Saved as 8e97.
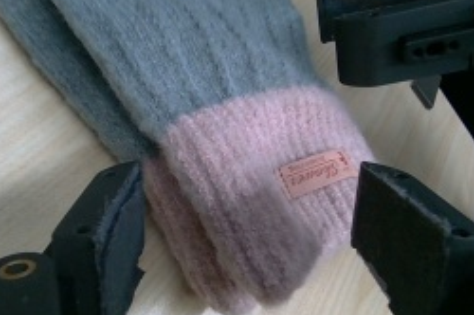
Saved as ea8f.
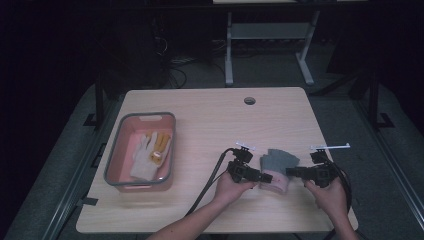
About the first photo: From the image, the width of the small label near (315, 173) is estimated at 0.01 m.
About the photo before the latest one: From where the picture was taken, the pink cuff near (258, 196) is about 0.12 m away.
